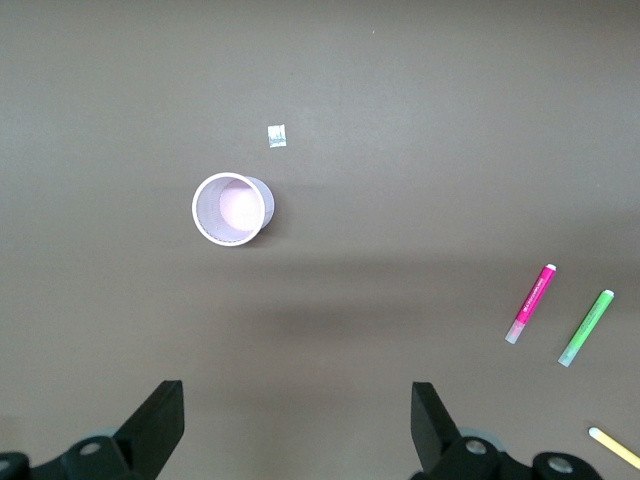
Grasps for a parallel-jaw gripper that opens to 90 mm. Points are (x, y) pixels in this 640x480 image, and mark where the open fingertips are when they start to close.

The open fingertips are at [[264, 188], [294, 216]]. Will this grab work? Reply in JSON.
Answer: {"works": false, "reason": "finger_hits_object"}

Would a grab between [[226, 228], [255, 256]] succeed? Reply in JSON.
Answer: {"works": false, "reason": "slips"}

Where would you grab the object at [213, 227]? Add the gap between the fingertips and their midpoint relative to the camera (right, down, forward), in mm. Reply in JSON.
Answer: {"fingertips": [[191, 234], [230, 219]], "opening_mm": 56, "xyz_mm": [-147, -23, 509]}

